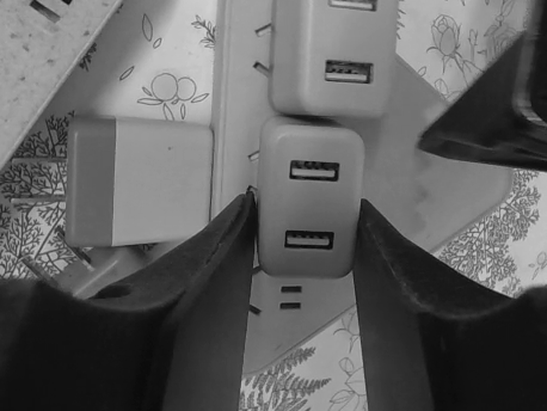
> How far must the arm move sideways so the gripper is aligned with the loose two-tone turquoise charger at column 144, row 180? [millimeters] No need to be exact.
51 millimetres to the left
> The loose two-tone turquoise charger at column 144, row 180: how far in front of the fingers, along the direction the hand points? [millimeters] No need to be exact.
7 millimetres
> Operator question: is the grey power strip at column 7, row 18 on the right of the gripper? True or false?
False
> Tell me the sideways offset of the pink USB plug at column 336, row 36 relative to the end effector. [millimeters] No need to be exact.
9 millimetres to the right
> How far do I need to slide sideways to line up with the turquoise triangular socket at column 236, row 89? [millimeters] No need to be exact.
22 millimetres to the left
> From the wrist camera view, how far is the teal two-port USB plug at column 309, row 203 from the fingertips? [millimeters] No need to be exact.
26 millimetres
